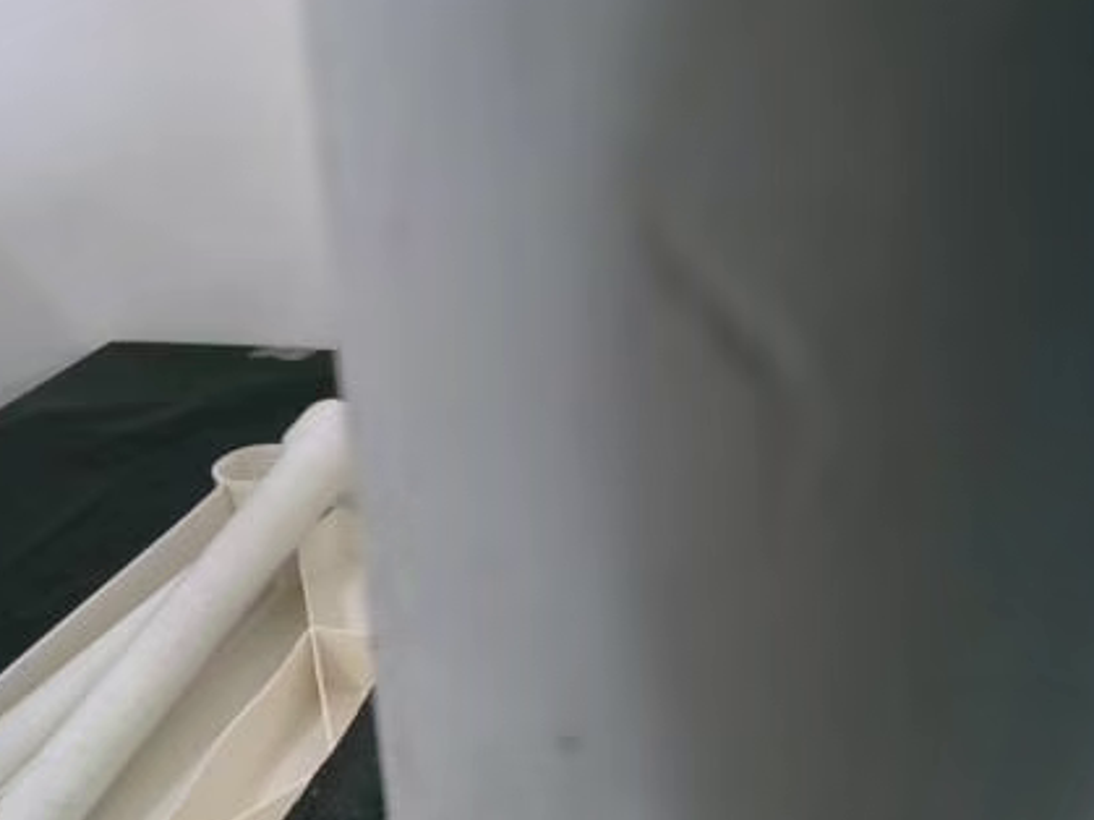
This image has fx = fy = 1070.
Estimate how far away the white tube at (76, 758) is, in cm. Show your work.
Actual size ~ 2.5 cm
Opposite edges: (54, 740), (108, 784)
Size in pixels = sqrt((108 - 54)**2 + (784 - 740)**2) = 70 px
Depth = focal length * actual size / size in pixels = 1070 * 2.5 / 70 = 38.2 cm
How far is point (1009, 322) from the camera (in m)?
0.049
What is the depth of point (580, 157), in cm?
4.9
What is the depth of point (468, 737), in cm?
6.2
